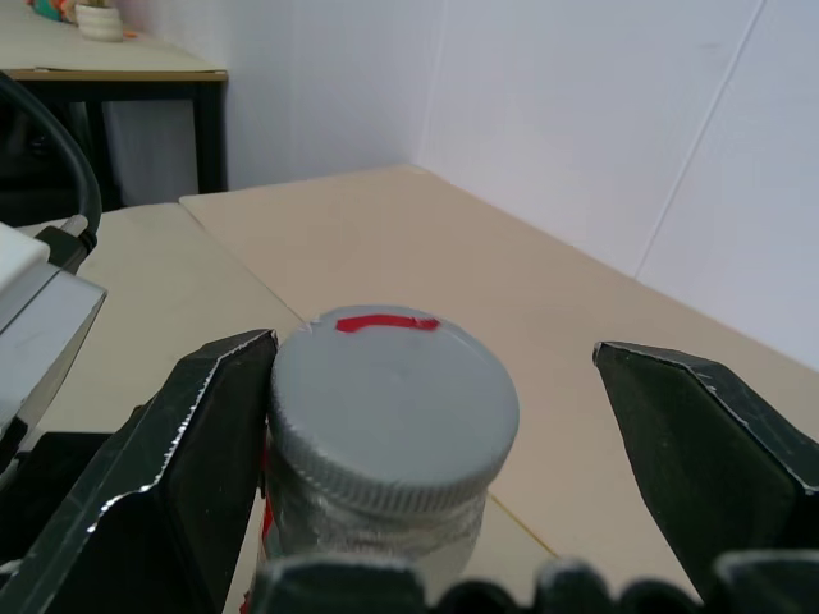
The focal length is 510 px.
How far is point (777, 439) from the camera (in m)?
0.06
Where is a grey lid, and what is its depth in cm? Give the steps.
Position in the image: (393, 418)
Edge pixels: (274, 403), (518, 416)
Size in pixels = sqrt((518 - 274)^2 + (416 - 403)^2) = 244 px
Physical size: about 4.0 cm
Depth = focal length * physical size / size in pixels = 510 * 4.0 / 244 = 8.4 cm
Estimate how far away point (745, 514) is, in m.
0.06
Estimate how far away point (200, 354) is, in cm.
7.5
